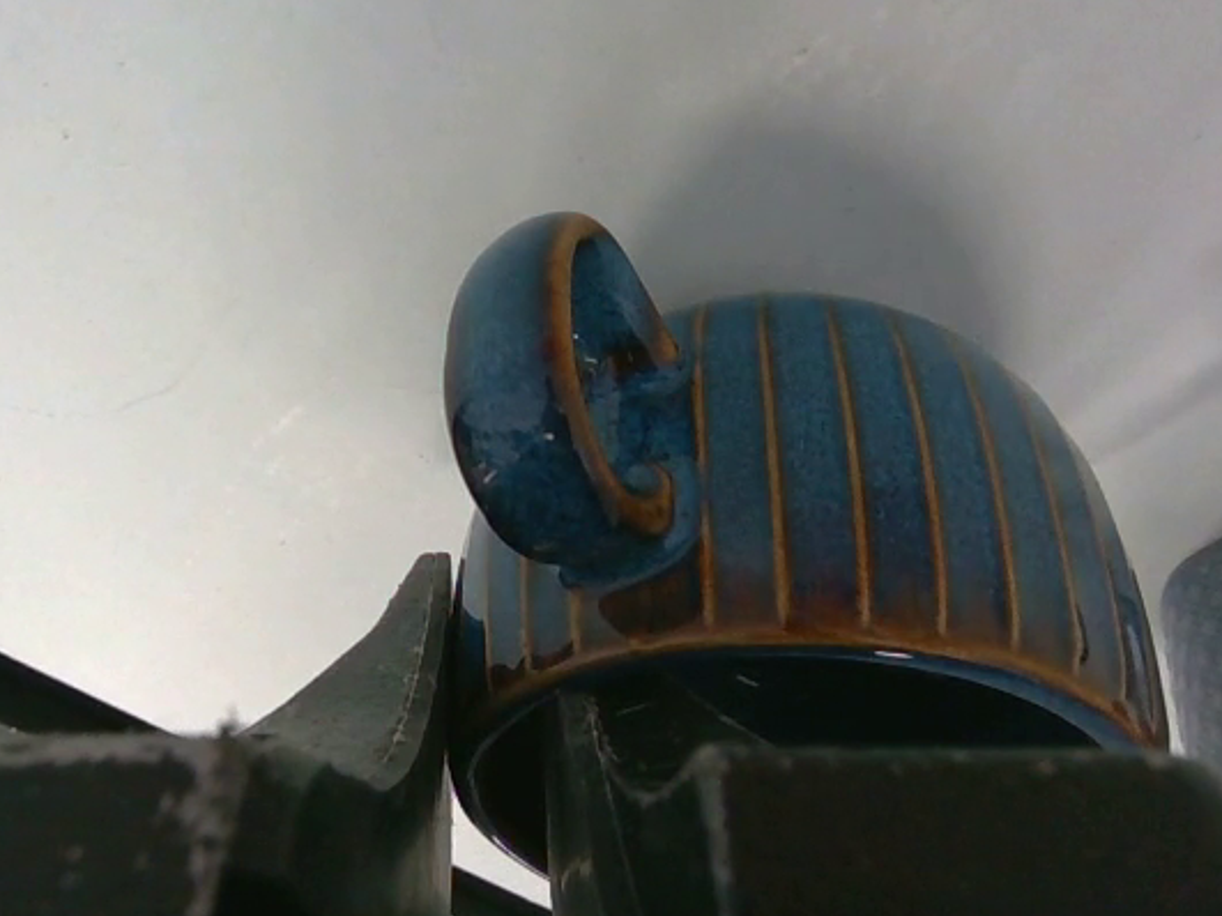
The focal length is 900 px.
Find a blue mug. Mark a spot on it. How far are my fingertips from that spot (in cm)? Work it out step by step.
Where the fingertips would meet: pixel (500, 575), depth ≈ 14.9 cm
Blue mug: pixel (781, 479), depth ≈ 9.1 cm
Ahead = object depth - fingertip depth = 9.1 - 14.9 = -5.8 cm
Right of the fingertips ≈ 2.9 cm
Down from the fingertips ≈ -1.6 cm
Distance = √(ahead² + right² + down²) = √((-5.8)² + 2.9² + (-1.6)²) = 6.7 cm
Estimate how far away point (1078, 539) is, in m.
0.092
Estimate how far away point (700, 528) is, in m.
0.090
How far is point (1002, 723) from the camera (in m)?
0.120
